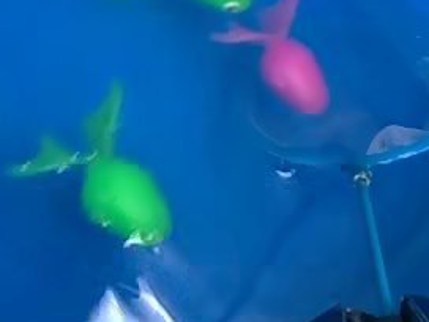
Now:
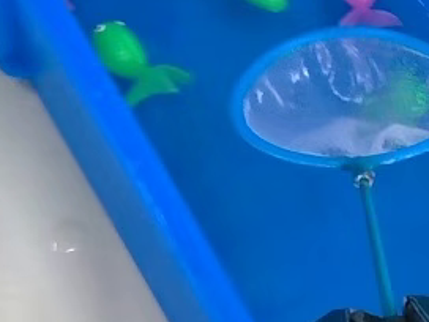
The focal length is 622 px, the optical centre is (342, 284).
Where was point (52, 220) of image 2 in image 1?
out of view
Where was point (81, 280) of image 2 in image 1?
out of view
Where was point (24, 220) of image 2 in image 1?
out of view
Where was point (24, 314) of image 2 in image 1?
out of view
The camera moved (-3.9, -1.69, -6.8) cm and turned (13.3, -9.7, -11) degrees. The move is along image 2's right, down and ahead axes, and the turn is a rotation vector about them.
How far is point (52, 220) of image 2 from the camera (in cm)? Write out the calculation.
In image 1: out of view, so can't triangulate
Depth ~ 24.2 cm
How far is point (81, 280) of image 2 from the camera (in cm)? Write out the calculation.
In image 1: out of view, so can't triangulate
Depth ~ 23.8 cm
